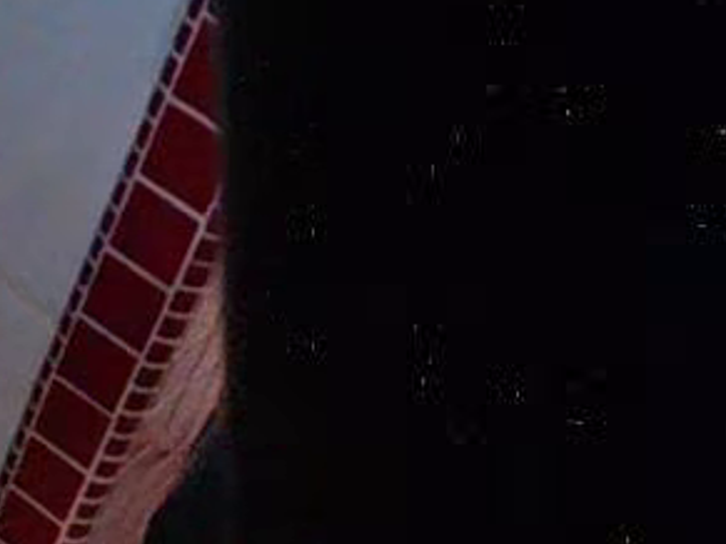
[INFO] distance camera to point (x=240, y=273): 0.062 m.
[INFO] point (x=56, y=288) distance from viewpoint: 0.580 m.
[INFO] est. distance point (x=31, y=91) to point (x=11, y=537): 0.288 m.
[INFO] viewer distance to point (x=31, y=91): 0.546 m.
